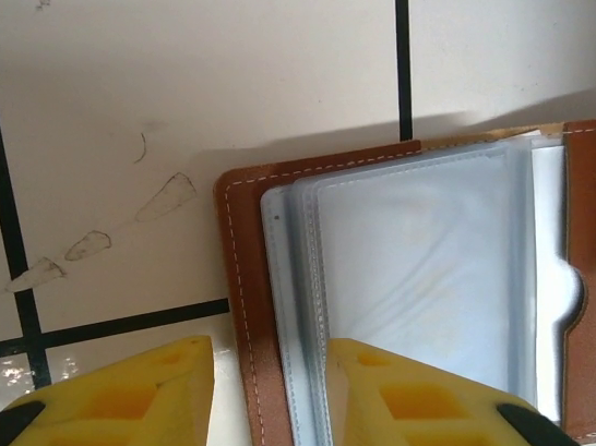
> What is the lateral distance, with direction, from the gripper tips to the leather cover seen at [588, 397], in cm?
Something like 10.3 centimetres to the right.
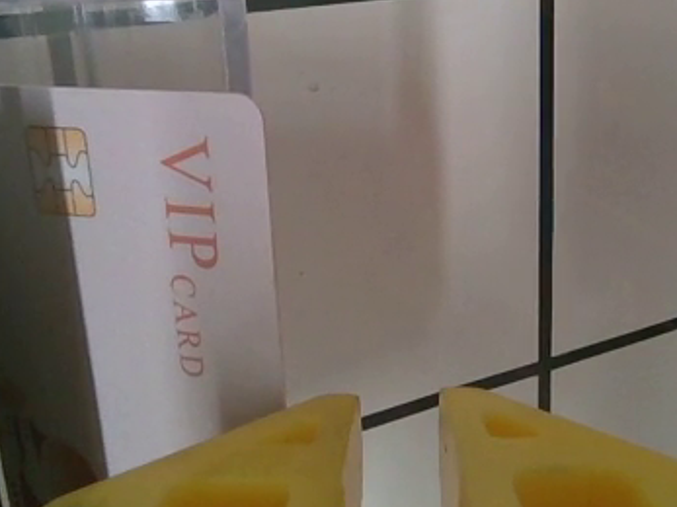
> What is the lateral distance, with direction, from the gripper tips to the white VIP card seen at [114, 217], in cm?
Something like 3.4 centimetres to the left.
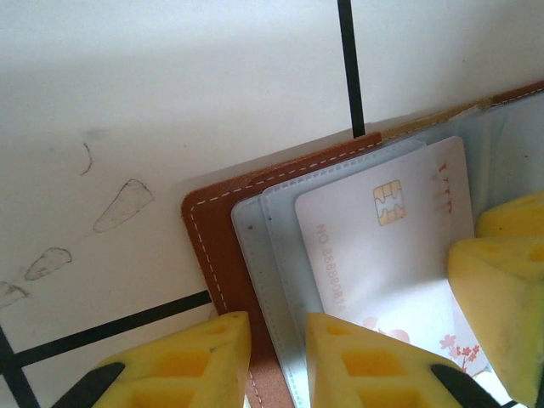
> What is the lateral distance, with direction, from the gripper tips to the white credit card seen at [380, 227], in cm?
Something like 2.9 centimetres to the right.
